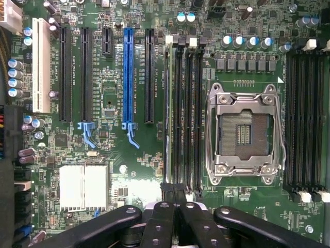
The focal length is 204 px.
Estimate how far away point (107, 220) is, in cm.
9.1
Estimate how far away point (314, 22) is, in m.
0.201
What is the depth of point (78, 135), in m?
0.201
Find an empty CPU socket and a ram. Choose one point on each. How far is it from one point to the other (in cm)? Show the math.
Empty CPU socket: at (243, 132), depth: about 20.4 cm
Ram: at (167, 113), depth: about 20.2 cm
Offset across the image: about 7.9 cm
Depth offset = 20.4 - 20.2 = 0.2 cm
Straight-line distance = sqrt(offset across the image^2 + depth offset^2) = sqrt(7.9^2 + 0.2^2) = 7.9 cm
